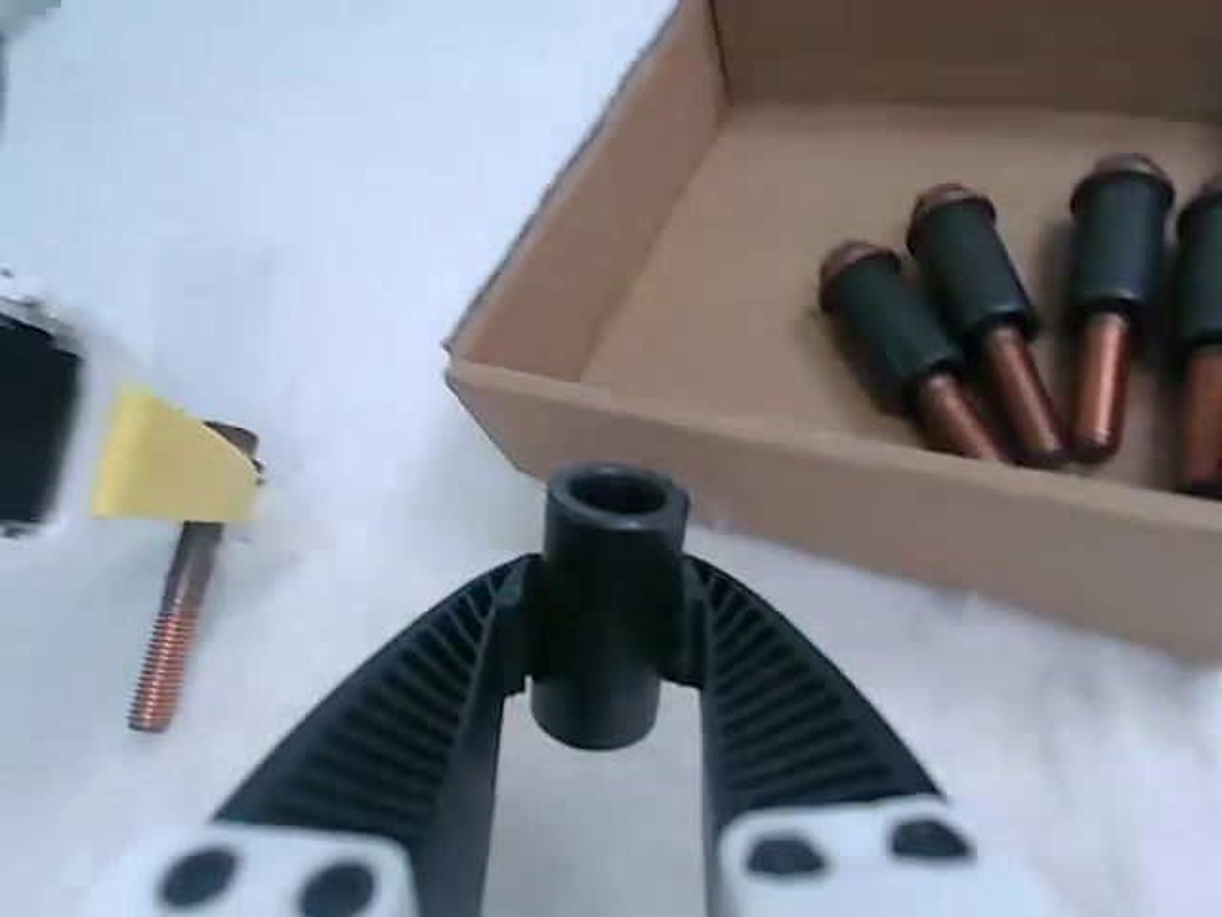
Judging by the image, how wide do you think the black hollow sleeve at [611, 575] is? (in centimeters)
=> Looks like 1.9 centimeters.
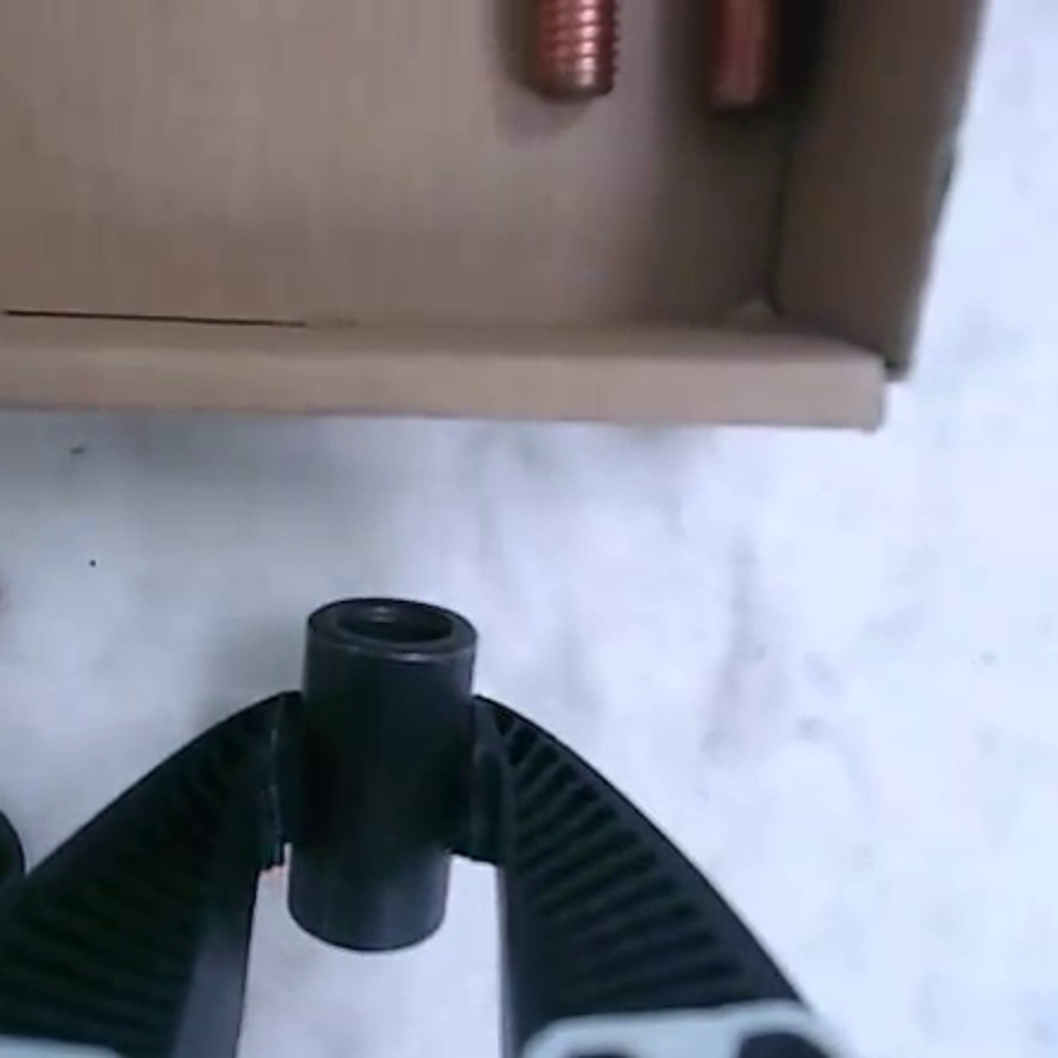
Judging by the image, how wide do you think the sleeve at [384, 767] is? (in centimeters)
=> Looks like 1.8 centimeters.
